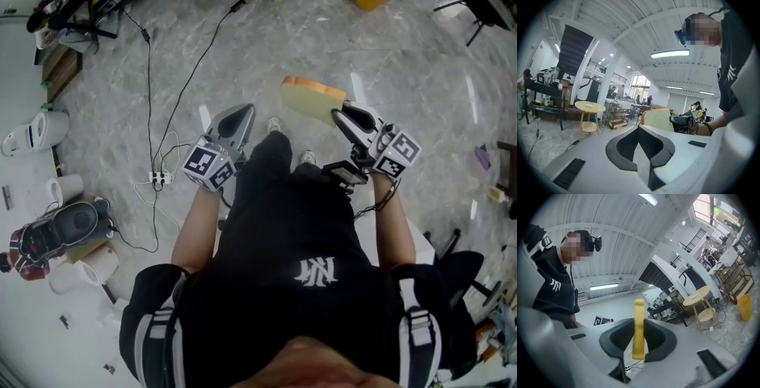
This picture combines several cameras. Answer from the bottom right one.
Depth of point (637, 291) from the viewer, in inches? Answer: Roughly 178.1 inches from the viewpoint.
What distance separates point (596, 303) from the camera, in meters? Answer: 2.705 meters or so.
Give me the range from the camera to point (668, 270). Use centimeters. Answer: Looks like 231.3 centimeters.
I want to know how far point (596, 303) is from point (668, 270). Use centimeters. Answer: The distance is about 400.1 centimeters.
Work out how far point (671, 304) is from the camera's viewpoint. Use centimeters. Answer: 134.3 centimeters.
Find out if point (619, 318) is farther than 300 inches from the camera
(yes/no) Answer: No.
